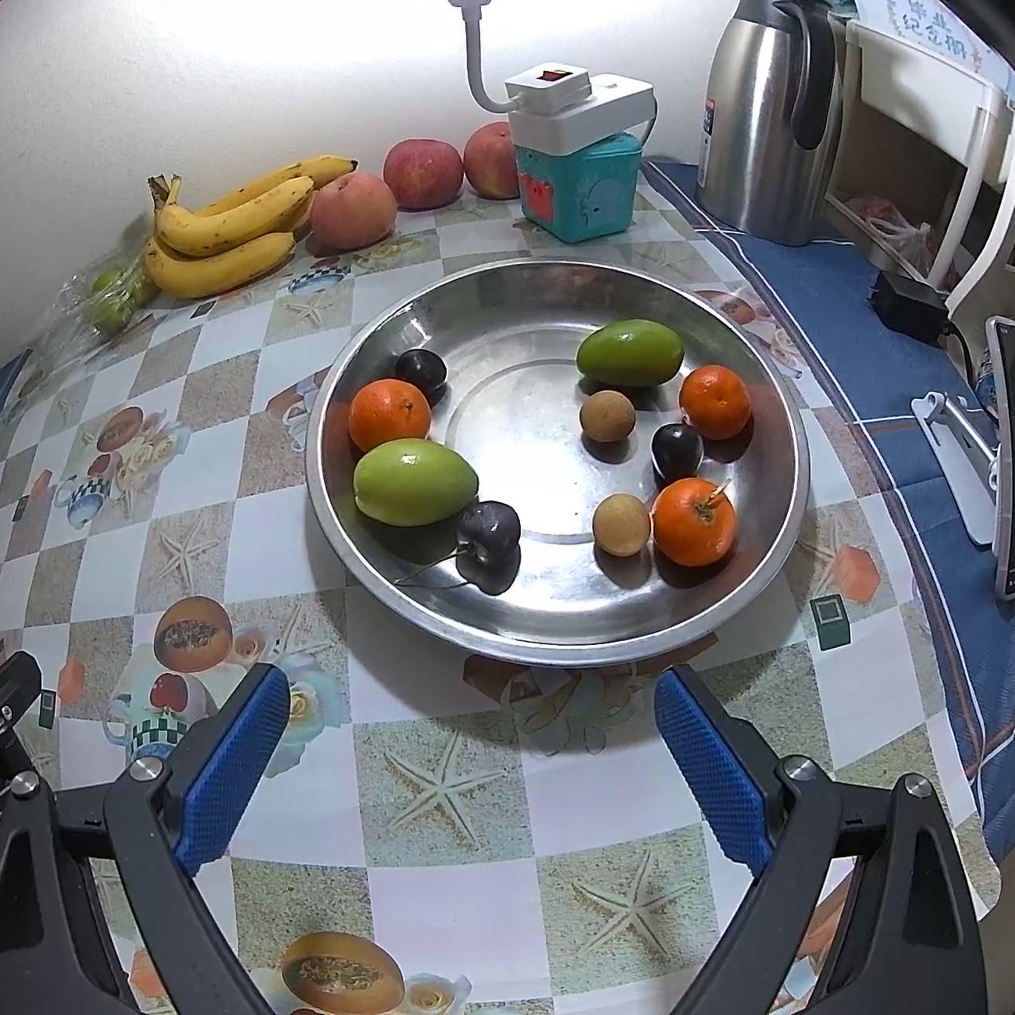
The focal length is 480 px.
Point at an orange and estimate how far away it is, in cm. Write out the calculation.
Location: (386, 410)
Edge pixels: (348, 421), (426, 402)
Size in the image = sqrt((426 - 348)^2 + (421 - 402)^2) = 80 px
True size ≈ 3.8 cm
Distance from the camera = focal length * true size / size in the image = 480 * 3.8 / 80 = 22.8 cm
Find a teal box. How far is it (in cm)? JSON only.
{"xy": [581, 195], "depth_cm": 27.0}
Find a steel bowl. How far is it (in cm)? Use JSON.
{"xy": [507, 325], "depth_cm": 26.6}
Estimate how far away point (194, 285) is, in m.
0.34
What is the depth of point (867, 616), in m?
0.17
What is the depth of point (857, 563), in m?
0.18
